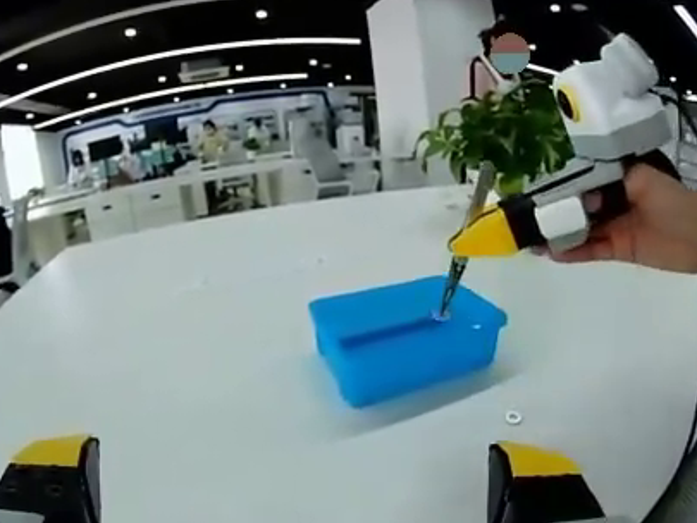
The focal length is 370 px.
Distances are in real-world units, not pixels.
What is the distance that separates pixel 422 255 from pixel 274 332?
32.9 centimetres

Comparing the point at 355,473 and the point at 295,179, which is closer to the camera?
the point at 355,473

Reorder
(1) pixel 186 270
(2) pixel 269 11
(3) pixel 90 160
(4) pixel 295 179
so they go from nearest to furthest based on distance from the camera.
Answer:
(1) pixel 186 270, (4) pixel 295 179, (2) pixel 269 11, (3) pixel 90 160

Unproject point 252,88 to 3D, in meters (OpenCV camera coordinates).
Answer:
(-1.330, -2.535, 4.718)

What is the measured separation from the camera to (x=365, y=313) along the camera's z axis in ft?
1.295

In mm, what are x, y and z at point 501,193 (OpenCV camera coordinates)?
(330, -143, 719)

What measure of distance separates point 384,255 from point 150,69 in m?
5.348

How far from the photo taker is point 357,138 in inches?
146.31

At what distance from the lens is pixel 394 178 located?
3.751 m

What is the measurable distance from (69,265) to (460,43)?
11.694ft

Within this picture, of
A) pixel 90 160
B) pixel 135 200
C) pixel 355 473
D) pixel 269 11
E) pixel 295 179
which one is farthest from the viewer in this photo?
pixel 90 160

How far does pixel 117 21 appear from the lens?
267.7cm

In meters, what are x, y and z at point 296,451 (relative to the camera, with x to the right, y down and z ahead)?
(-0.036, 0.146, 0.249)

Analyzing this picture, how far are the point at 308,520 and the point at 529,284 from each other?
451 millimetres

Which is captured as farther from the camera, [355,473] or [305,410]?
[305,410]

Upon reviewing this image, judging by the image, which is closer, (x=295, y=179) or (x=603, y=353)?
(x=603, y=353)

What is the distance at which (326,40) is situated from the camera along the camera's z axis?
4.598 metres

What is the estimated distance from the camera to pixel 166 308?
489 mm

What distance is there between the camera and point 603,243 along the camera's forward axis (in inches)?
8.78

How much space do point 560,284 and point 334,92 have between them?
5.282 meters

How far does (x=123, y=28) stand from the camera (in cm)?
286.4

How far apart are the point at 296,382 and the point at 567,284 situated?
0.429 meters

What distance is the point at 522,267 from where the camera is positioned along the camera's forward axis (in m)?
0.565
